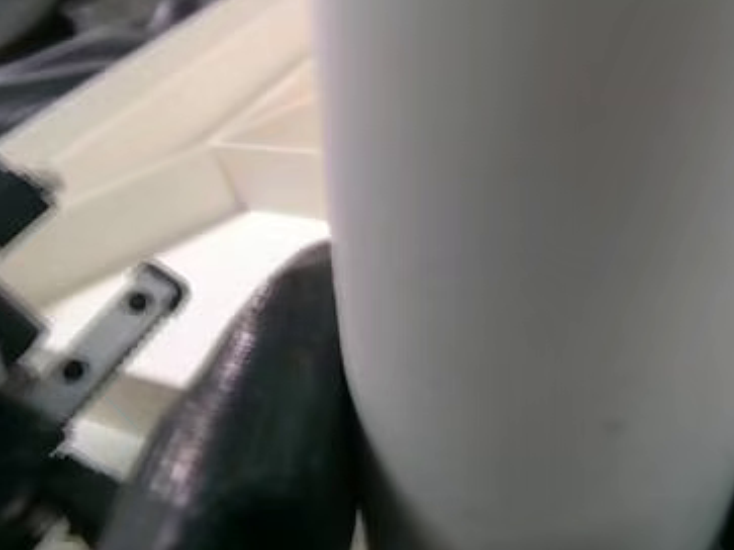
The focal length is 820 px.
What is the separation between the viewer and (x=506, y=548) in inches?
2.42

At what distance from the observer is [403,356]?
0.058 m

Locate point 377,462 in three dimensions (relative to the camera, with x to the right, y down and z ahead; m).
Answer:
(0.001, 0.014, 0.065)

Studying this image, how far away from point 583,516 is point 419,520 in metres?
0.013

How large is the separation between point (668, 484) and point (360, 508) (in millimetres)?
26

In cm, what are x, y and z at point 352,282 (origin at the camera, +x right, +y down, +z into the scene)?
(-0.1, 0.0, 5.9)

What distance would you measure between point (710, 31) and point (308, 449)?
39 millimetres

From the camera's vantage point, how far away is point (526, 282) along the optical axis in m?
0.052

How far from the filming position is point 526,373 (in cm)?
5.4

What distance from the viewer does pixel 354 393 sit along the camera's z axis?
64mm

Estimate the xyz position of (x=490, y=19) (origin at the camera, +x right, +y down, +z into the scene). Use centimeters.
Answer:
(0.8, -1.6, 5.0)

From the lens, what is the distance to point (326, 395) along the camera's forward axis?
2.47 inches

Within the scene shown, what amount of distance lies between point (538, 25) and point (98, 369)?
0.514 ft

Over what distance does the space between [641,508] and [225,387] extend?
0.032 metres

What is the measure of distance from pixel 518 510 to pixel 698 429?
1.4 centimetres

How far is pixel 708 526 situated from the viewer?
2.52 inches

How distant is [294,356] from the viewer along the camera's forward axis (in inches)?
2.53

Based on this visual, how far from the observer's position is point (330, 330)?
67 millimetres
